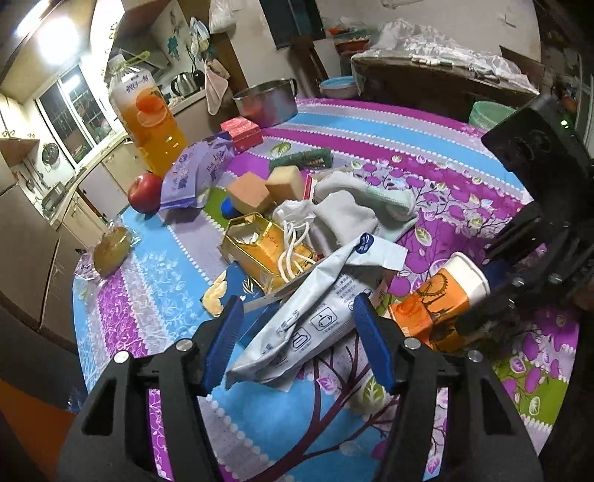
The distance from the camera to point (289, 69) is 50.3 in.
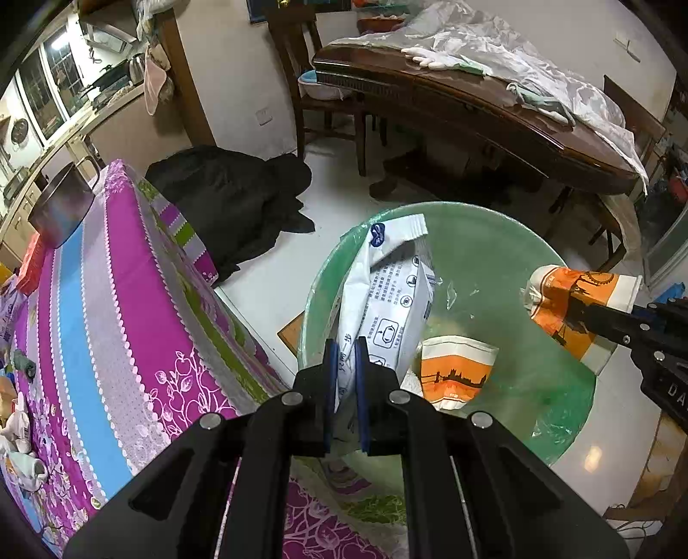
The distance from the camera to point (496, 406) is 8.9 in.
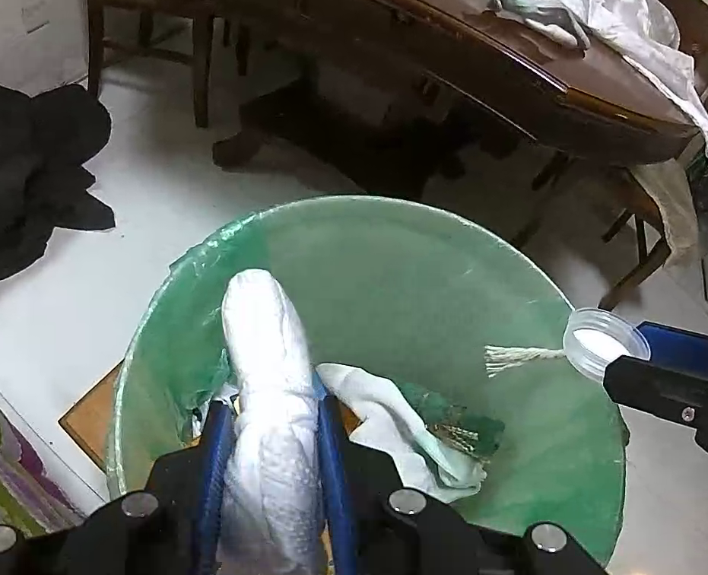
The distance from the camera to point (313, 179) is 49.9 in.
